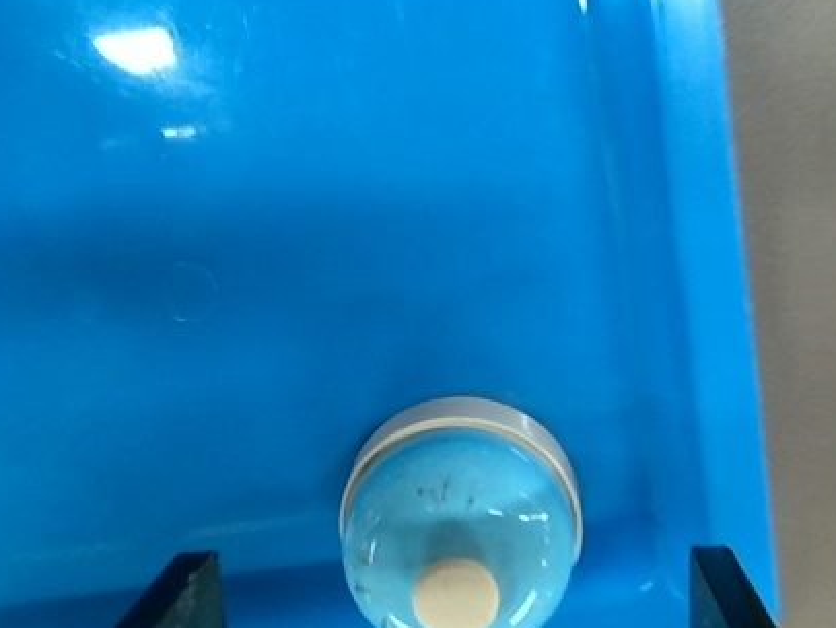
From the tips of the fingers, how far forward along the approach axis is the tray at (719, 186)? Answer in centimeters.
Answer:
1.6 centimeters
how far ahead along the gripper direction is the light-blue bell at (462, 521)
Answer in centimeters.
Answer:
2.0 centimeters
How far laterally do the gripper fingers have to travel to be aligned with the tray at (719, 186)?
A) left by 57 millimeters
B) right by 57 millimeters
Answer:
B) right by 57 millimeters
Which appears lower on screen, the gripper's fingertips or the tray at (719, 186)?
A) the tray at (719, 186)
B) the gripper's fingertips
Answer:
B) the gripper's fingertips
